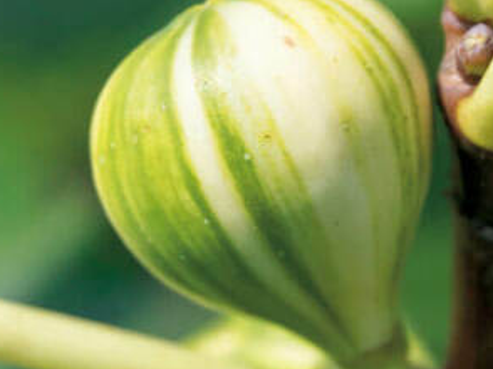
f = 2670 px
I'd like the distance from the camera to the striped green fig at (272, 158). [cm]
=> About 24.7 centimetres
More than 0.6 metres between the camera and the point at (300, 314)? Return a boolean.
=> False
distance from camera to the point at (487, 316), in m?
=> About 0.261 metres
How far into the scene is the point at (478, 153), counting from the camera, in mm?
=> About 247 millimetres
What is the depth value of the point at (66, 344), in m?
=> About 0.254 metres
